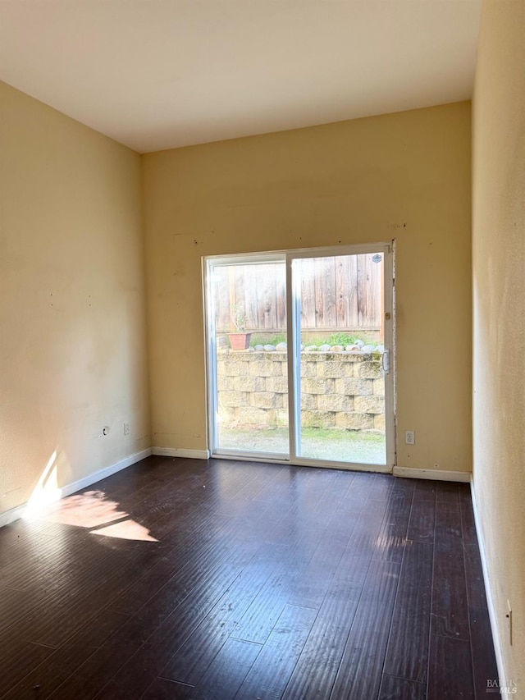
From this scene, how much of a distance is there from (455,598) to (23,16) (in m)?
3.80

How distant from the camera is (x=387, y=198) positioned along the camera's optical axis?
3957 mm

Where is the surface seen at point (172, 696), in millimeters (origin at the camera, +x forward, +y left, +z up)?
(1738, 338, -1304)

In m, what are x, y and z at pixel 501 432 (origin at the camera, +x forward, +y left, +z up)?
(1.72, -0.89, -0.31)

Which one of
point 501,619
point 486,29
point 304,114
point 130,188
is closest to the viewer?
point 501,619

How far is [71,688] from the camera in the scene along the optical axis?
1.79m

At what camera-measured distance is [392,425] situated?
4066 millimetres

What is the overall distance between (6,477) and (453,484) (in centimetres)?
344

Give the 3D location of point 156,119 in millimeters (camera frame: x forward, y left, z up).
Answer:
(3922, 903, 1958)

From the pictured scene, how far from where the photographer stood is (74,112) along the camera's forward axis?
3.74 meters

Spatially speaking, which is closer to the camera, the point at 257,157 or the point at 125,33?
the point at 125,33

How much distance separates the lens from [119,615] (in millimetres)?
2229

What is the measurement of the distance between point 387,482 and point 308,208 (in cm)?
250

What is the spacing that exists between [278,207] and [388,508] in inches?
109

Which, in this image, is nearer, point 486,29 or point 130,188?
point 486,29

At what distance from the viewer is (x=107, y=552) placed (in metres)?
2.83

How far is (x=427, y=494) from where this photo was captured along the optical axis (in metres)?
3.60

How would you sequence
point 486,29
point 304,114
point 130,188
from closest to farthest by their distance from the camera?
point 486,29
point 304,114
point 130,188

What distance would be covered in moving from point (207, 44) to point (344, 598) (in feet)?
10.7

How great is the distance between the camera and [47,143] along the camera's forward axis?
3.63m

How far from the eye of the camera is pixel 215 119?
13.0 ft

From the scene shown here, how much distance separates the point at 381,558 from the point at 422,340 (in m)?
1.92

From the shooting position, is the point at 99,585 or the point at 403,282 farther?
the point at 403,282
